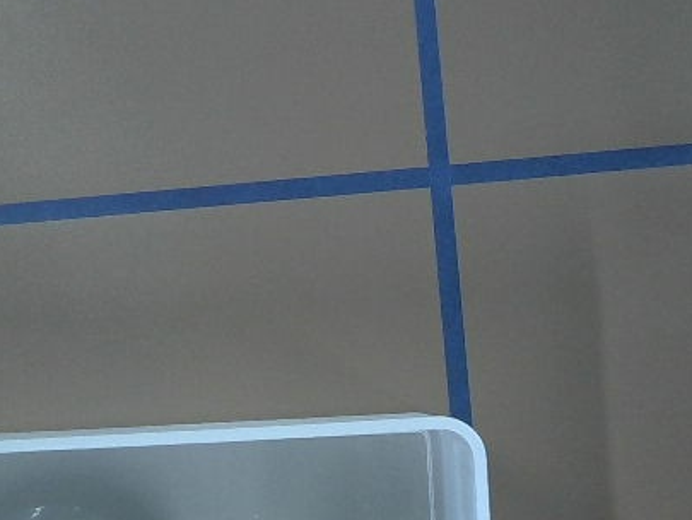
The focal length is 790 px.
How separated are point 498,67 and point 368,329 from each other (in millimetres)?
138

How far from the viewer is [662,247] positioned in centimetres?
36.4

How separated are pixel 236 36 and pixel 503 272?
17.0cm

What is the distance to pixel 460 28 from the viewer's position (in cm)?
38.0

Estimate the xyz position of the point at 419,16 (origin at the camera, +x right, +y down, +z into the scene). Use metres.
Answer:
(0.035, -0.116, 0.382)

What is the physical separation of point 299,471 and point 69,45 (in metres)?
0.233

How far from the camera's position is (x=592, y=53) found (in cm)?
37.5

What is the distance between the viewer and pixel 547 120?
0.373m

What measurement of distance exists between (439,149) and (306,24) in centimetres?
8.8

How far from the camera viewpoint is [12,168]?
39.0 cm

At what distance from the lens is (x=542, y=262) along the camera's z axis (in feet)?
1.207

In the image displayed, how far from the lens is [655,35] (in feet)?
1.224

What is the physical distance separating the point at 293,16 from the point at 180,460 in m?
0.217

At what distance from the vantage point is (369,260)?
374mm

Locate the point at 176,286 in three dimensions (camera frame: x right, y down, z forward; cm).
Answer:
(-8.0, 1.3, 37.9)

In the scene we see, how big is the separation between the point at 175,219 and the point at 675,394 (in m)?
0.247

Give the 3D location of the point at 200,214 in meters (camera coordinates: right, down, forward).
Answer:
(-0.069, -0.021, 0.382)

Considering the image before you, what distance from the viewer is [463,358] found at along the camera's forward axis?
14.45 inches
